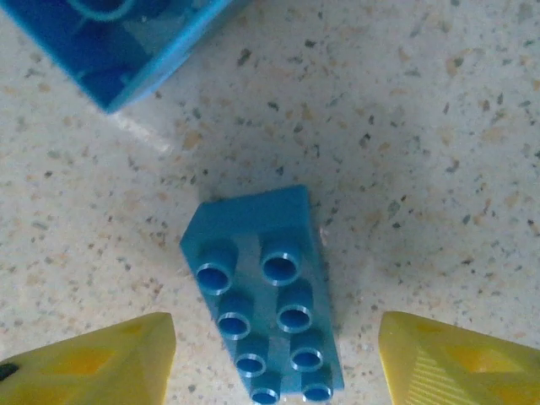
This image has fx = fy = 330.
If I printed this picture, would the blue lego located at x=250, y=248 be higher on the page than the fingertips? yes
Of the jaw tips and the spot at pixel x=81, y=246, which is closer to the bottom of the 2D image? the jaw tips
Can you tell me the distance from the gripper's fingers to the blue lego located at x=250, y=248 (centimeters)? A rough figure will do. 3
